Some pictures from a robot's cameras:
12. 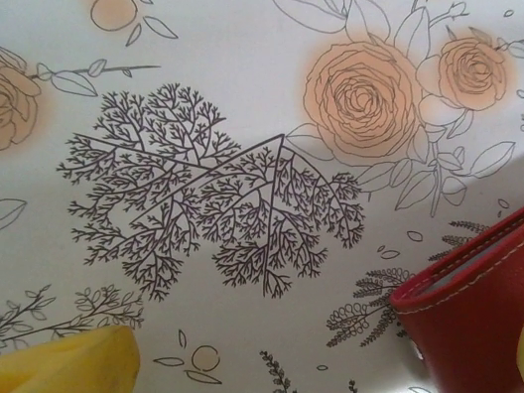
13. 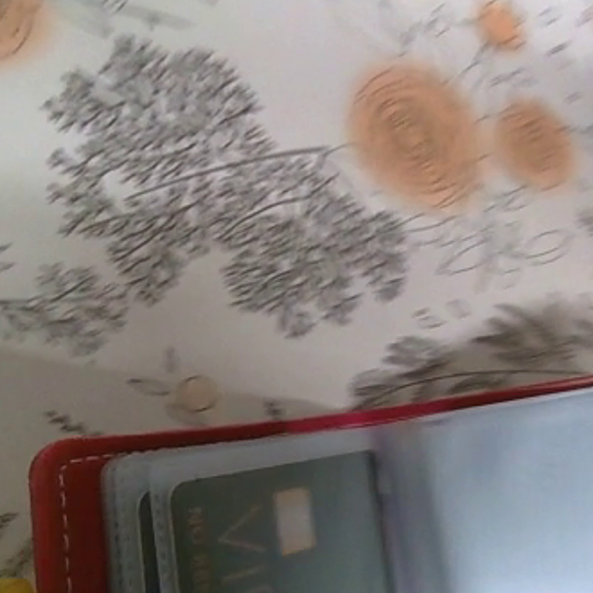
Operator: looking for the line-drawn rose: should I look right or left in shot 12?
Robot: right
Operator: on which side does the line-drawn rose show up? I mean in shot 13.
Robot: right
